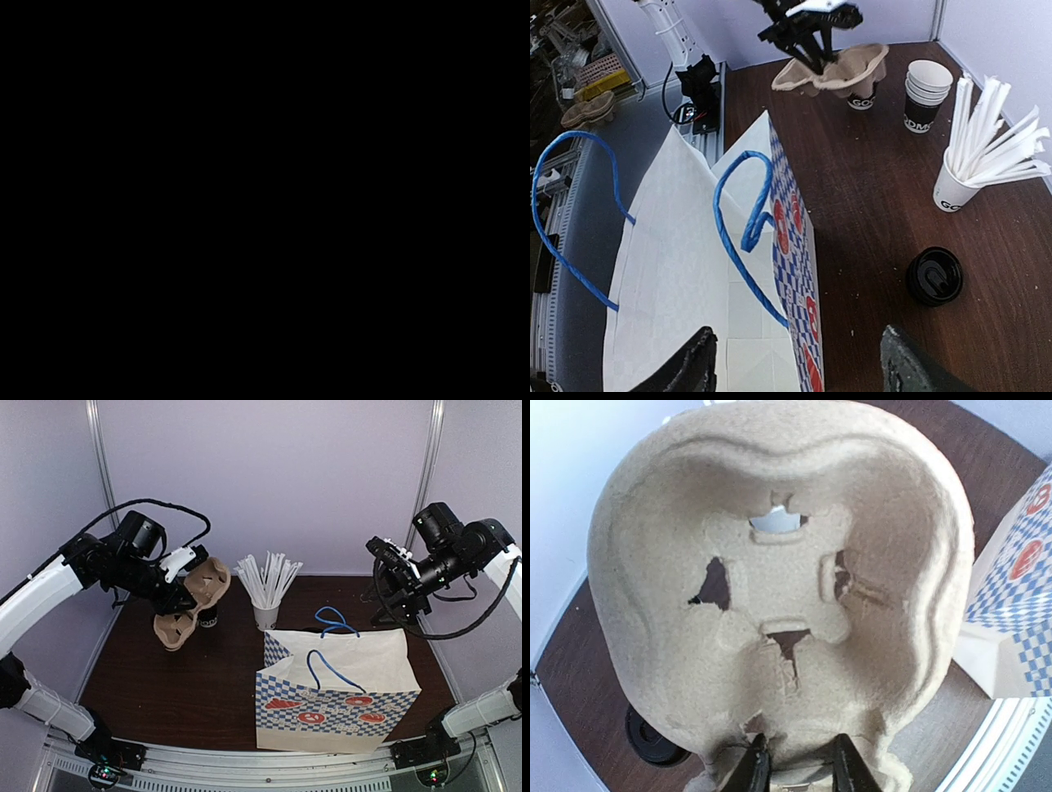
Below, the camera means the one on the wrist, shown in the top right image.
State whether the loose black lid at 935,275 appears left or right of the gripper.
Right.
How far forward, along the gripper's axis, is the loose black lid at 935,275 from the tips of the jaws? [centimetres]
23.5cm.
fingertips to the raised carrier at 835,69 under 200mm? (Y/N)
N.
